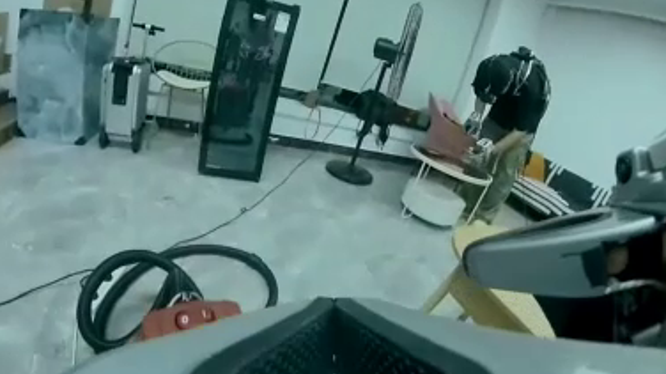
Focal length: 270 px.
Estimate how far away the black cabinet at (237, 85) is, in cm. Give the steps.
Physical size ≈ 39.3 cm
Edges: (210, 79), (277, 96)
Apparent size = √((277 - 210)² + (96 - 79)²) = 69 px
Distance = focal length × physical size / apparent size = 270 × 39.3 / 69 = 153.8 cm
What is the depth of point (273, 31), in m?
1.365
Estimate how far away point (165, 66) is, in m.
2.025
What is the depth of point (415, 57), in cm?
288.1
